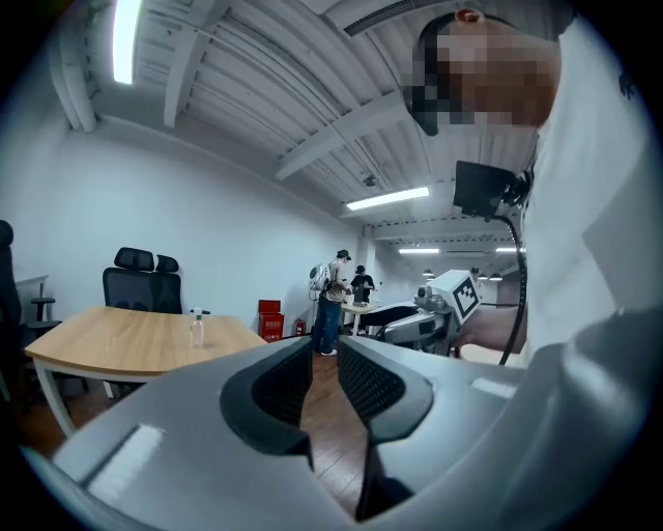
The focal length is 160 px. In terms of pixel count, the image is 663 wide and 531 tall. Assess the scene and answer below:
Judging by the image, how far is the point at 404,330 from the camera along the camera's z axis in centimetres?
21.4

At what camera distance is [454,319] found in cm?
21.5

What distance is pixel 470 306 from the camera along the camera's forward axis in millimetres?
217

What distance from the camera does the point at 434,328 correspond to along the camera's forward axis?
0.692 feet

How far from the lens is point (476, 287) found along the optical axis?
0.225m

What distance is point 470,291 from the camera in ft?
0.732

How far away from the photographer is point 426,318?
217 mm

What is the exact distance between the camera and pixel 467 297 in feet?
0.724
